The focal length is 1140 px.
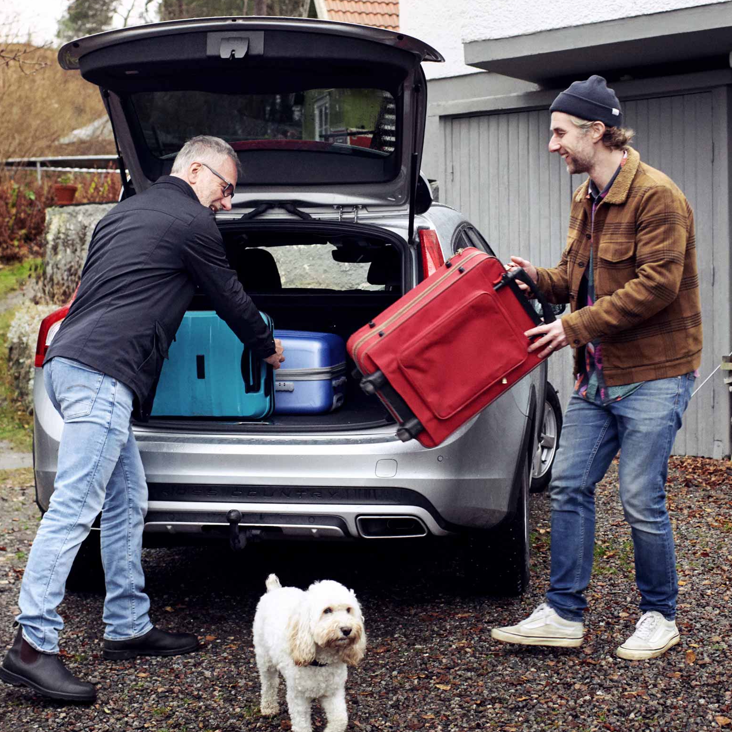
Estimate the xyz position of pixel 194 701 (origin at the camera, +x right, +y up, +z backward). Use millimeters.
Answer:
(-587, -1149, -3930)

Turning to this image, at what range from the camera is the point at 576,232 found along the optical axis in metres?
4.27

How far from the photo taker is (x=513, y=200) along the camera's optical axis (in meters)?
9.49

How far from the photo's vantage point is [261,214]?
499cm

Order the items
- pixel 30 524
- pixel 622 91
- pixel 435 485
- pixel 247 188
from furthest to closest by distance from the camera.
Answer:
1. pixel 622 91
2. pixel 30 524
3. pixel 247 188
4. pixel 435 485

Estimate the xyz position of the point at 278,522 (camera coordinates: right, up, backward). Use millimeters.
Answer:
(-322, -571, -4182)

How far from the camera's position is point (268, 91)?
5095 mm

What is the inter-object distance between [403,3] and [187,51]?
7229 mm

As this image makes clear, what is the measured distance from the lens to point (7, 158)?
20254 mm

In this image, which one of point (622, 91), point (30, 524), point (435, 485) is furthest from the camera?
point (622, 91)

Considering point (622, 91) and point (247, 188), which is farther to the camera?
point (622, 91)

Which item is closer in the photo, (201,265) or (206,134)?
(201,265)

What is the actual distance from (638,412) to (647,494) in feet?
0.98

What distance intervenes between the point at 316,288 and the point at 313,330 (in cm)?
31

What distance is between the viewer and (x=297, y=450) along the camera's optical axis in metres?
4.19

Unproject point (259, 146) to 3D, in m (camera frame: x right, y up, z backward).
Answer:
(-0.50, 1.02, -5.27)

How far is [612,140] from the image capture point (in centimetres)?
406

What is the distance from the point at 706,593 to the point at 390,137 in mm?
2465

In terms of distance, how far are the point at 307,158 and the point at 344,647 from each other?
8.64ft

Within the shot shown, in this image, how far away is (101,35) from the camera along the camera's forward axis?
440cm

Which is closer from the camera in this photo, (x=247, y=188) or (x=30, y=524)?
(x=247, y=188)

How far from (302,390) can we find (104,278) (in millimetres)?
1098

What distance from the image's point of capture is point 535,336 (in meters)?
4.07
